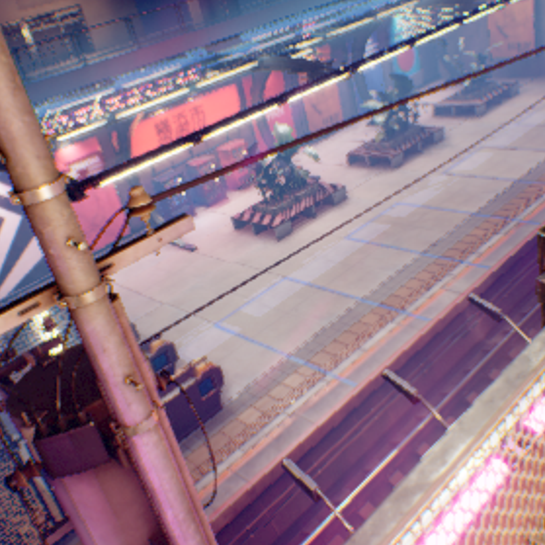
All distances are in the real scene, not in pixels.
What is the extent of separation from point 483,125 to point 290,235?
12306 millimetres

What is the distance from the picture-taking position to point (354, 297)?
717 inches

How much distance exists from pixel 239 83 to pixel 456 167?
1078 cm

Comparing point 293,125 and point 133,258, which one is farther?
point 293,125

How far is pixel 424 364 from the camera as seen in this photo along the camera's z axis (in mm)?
16053

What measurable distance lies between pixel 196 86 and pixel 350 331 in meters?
7.44

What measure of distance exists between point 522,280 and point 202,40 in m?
17.2

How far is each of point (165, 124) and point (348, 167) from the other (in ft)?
27.7

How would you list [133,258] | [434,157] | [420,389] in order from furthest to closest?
[434,157], [420,389], [133,258]

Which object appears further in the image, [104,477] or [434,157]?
[434,157]

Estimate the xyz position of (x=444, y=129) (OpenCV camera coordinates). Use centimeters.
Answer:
(836, -692, 3004)

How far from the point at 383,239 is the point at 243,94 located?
474 inches

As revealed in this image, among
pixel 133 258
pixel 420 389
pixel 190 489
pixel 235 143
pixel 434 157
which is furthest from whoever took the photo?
pixel 235 143

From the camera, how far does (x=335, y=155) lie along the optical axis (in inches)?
1204

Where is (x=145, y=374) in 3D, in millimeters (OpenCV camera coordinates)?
(-709, 569, 3535)

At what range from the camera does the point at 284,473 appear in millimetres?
13457

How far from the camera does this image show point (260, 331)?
17825mm

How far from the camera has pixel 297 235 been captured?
2311 cm

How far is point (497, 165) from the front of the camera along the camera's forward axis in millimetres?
24545

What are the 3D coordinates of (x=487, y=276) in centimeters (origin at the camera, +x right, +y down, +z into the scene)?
(610, 10, 1762)

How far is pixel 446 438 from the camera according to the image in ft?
4.24

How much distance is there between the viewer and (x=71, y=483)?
13.2 feet

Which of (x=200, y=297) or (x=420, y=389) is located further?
(x=200, y=297)
